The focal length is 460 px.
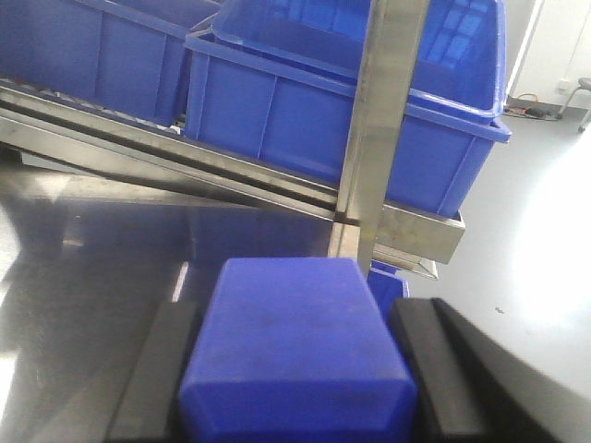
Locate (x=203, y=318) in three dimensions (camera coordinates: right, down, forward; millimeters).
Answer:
(-20, 25, 102)

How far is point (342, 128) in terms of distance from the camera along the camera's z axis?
655mm

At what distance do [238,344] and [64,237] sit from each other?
1.647 ft

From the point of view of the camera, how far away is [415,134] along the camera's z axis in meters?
0.638

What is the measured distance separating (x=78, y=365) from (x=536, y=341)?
1.571m

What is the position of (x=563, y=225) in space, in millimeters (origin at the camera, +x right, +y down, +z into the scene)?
(1338, 95, 2305)

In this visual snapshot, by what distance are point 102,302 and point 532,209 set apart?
2455mm

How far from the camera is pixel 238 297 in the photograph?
104 millimetres

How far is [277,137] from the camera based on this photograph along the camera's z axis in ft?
2.228

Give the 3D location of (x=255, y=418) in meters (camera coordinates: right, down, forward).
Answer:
(-0.007, 0.036, 0.078)

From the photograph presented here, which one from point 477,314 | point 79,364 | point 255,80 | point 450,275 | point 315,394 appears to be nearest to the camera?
point 315,394

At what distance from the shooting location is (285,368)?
3.16 inches

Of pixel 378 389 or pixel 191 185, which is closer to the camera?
pixel 378 389

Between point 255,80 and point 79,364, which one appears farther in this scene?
point 255,80

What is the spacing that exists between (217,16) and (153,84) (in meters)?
0.157

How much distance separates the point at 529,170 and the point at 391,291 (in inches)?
86.41

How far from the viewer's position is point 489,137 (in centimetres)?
61.8

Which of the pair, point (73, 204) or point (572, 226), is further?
point (572, 226)

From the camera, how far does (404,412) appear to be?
0.262 ft

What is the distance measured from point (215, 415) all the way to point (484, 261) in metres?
2.047

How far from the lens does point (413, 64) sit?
52.8 cm

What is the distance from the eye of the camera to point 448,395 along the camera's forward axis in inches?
3.14

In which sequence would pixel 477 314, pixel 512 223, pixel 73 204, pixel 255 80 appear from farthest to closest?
pixel 512 223
pixel 477 314
pixel 255 80
pixel 73 204
